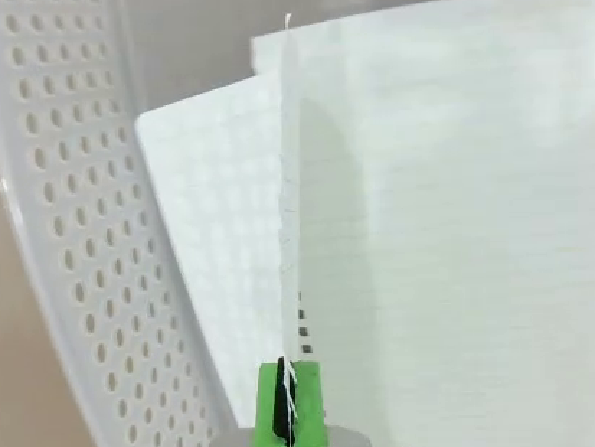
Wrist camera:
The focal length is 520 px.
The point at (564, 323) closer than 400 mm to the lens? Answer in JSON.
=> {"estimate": true}
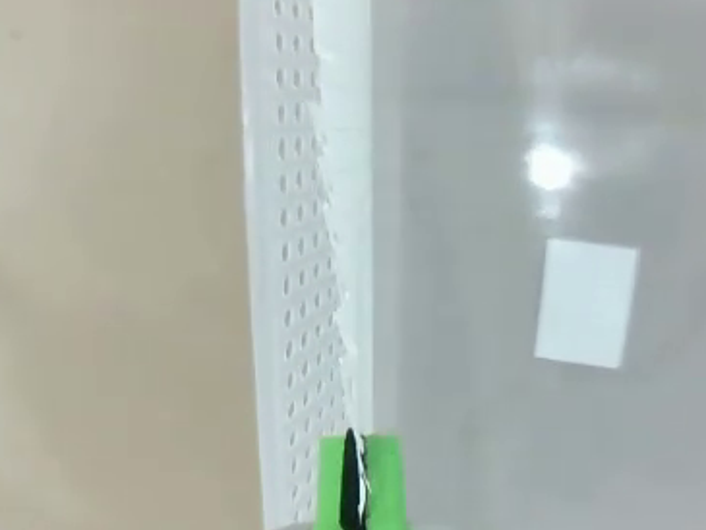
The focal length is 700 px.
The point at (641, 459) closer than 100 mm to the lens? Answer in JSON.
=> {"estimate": false}
